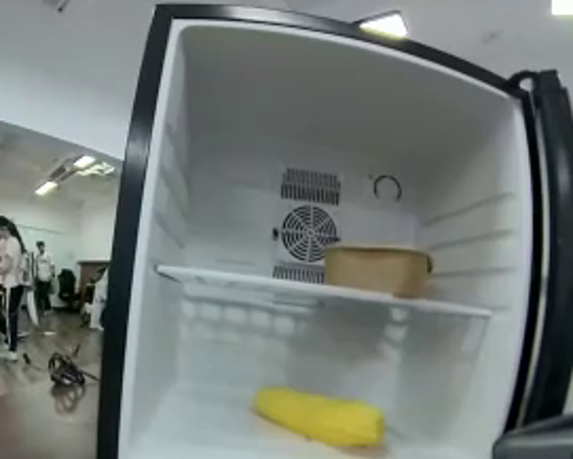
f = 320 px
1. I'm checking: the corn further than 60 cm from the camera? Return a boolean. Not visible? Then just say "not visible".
false
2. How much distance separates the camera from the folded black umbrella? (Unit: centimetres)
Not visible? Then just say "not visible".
not visible
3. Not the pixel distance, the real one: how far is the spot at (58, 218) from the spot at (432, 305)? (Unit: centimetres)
493.4
